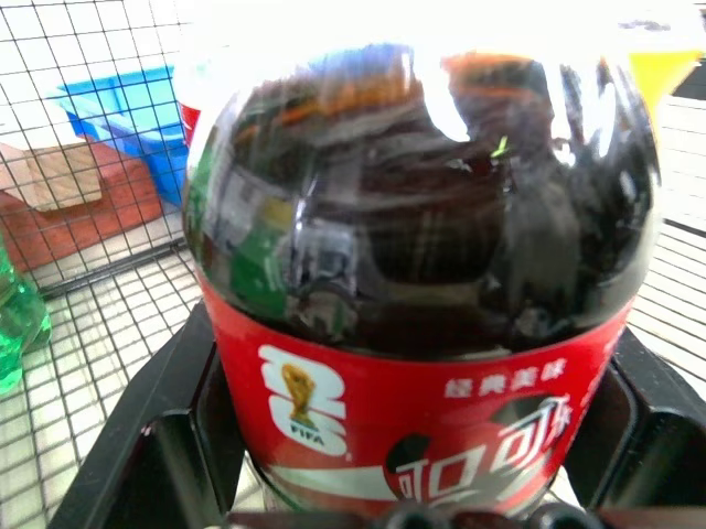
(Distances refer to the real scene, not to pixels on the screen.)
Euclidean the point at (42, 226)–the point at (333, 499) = 28 cm
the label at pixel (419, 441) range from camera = 6 cm
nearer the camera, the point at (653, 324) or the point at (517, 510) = the point at (517, 510)
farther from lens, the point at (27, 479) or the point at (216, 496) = the point at (27, 479)
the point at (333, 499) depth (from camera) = 6 cm
